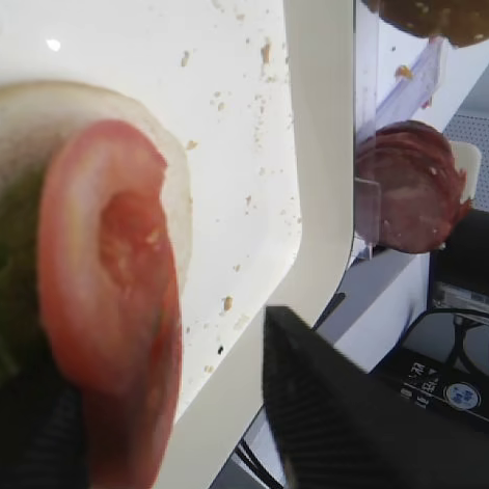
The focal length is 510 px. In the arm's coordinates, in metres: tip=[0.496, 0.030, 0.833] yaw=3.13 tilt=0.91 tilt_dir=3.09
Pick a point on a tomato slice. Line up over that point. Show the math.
Tomato slice: at (107, 279)
Spot straight below the gripper: (69, 287)
Error right in the picture: about -0.025 m (measured in the arm's xy plane; from this camera angle, the point appears right of the landing spot)
Error up in the picture: about 0.029 m
Picture right, in the arm's axes = (cos(yaw), sin(yaw)) = (cos(3.13), sin(3.13)) = (-1.000, 0.012)
Picture up, in the arm's axes = (-sin(yaw), cos(yaw)) = (-0.012, -1.000)
Move = error right * picture right + error up * picture up = -0.025 * (-1.000, 0.012) + 0.029 * (-0.012, -1.000) = (0.025, -0.029) m
New position = tip + move = (0.496, 0.030) + (0.025, -0.029) = (0.521, 0.001) m
Distance to move = sqrt(0.025^2 + (-0.029)^2) = 0.038 m
Lined up to begin with (within 0.02 m)? 0.038 >= 0.02, so no
